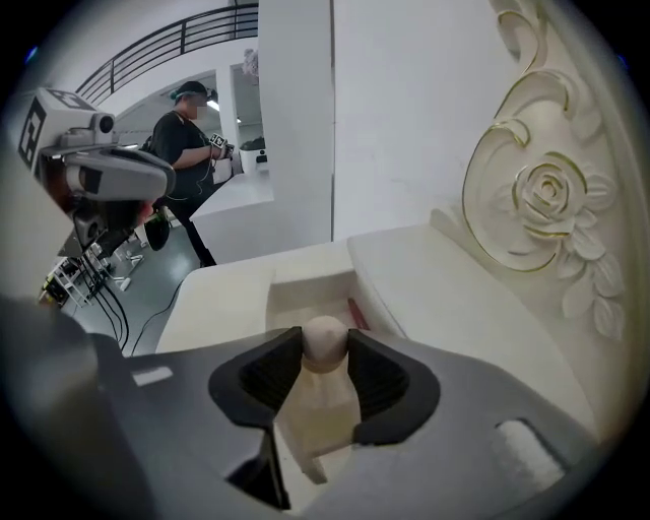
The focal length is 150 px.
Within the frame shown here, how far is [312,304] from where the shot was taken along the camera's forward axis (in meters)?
0.186

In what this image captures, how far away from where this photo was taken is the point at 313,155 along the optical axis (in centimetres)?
51.5

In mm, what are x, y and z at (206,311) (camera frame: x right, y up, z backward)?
(-180, -85, -194)

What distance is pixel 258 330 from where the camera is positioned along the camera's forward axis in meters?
0.177

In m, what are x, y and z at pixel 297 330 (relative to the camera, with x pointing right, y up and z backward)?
(-0.019, -0.052, -0.101)

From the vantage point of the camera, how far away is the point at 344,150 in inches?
17.56

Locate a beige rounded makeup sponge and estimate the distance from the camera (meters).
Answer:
(326, 341), 0.101 meters

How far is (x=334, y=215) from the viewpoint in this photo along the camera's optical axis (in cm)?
69.1

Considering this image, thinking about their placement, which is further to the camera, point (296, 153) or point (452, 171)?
point (296, 153)

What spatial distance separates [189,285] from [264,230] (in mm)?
446

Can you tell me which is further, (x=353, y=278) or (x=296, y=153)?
(x=296, y=153)

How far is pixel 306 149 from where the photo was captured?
49.5cm

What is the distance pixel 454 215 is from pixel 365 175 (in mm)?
288

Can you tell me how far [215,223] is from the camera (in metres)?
0.557

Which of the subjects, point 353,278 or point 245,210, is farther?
point 245,210

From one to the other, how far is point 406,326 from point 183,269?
2.020m

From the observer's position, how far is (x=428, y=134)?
0.169 meters

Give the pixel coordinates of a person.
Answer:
(187, 141)

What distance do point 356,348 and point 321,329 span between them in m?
0.029
